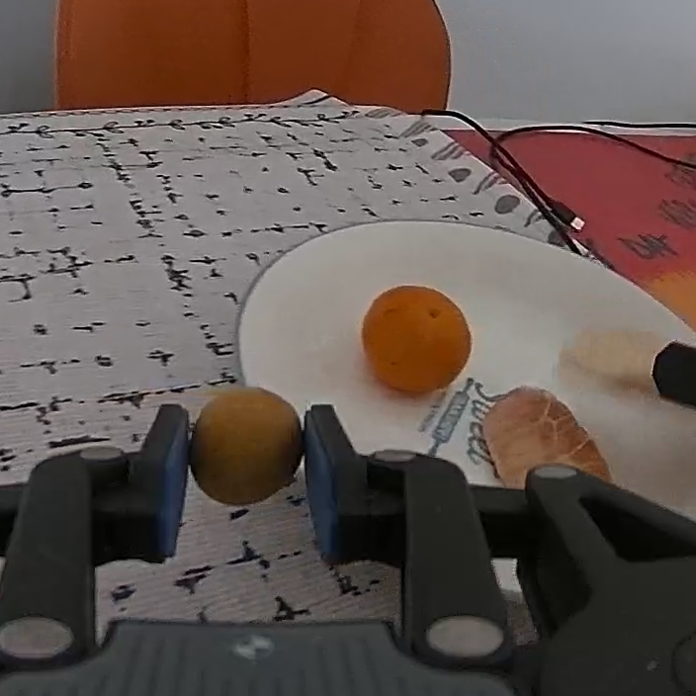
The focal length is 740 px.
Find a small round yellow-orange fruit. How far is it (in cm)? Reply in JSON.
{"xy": [249, 433], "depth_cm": 13.6}
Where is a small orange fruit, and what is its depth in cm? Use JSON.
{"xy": [414, 330], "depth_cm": 26.9}
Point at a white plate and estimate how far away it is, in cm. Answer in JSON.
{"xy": [524, 295], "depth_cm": 32.3}
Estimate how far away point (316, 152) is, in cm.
47.0
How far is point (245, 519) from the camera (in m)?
0.23
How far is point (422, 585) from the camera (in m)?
0.07
